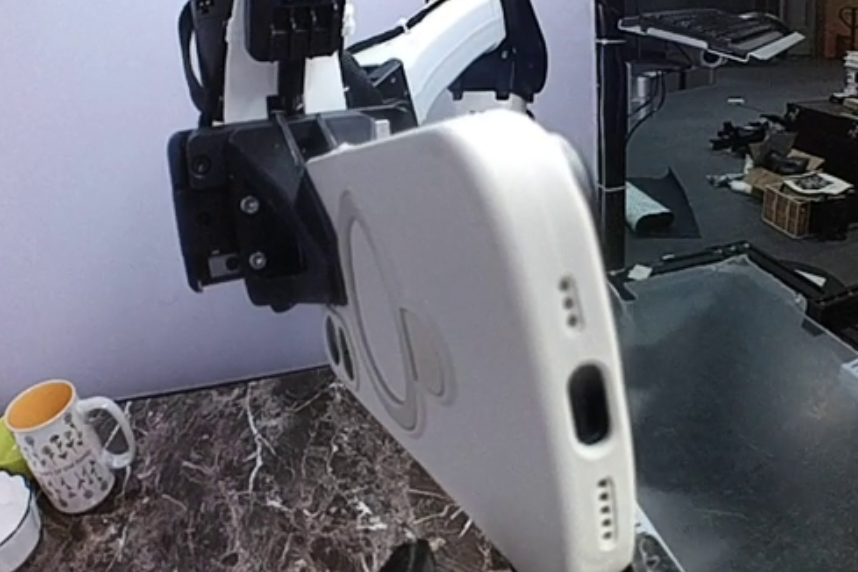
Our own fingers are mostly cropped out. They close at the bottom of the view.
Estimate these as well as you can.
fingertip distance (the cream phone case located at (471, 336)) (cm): 4
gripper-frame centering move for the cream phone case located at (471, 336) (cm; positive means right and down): [-1, -4]
